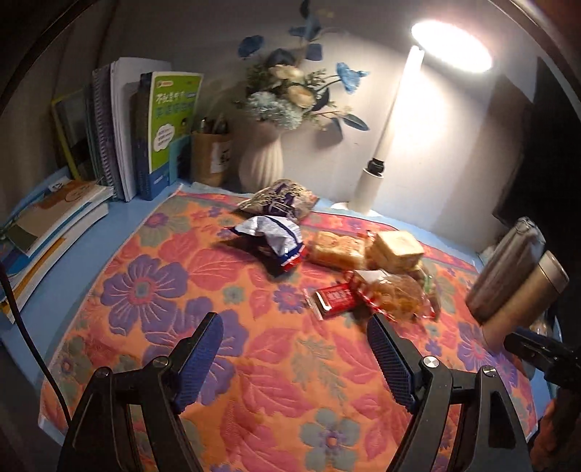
Operator: What distance separates the spot at column 205, row 330 from the camera?
(A) 215 millimeters
(B) 91 millimeters
(C) 140 millimeters
(D) 330 millimeters
Robot: B
Operator: Estimate the distance between the camera and the spot at column 279, row 292.
(A) 139 millimeters
(B) 272 millimeters
Robot: B
Operator: Tell me if the spot at column 245, row 275 is beyond 200 millimeters from the camera.
(A) Yes
(B) No
Robot: A
Operator: Distance between the spot at column 279, row 292 and the spot at column 109, row 223 please
(A) 334 millimeters
(B) 635 millimeters
Robot: A
Operator: Between the spot at column 479, row 304 and the spot at column 246, row 126, how much farther out is the latter?
(A) 269 millimeters
(B) 78 millimeters
(C) 42 millimeters
(D) 145 millimeters
Robot: D
Operator: Identify the one closer to the camera: the spot at column 109, row 223 or the spot at column 227, row 97.
(A) the spot at column 109, row 223
(B) the spot at column 227, row 97
Robot: A
